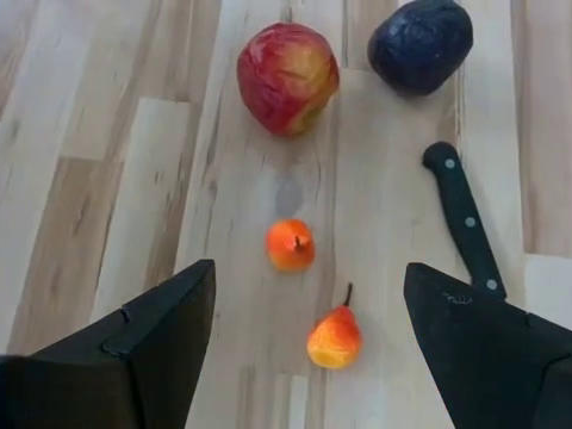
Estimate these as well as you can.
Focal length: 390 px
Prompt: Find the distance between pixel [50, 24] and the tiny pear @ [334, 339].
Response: 29.2 cm.

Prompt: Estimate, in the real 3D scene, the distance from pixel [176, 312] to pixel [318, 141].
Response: 20.5 cm.

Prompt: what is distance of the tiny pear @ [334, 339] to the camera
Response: 20.7 cm.

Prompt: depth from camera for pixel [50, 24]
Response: 27.4 cm.

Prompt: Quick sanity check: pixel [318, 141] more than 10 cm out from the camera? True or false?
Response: True.

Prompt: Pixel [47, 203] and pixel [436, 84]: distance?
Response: 26.2 cm.

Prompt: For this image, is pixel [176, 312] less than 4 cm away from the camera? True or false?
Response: False.

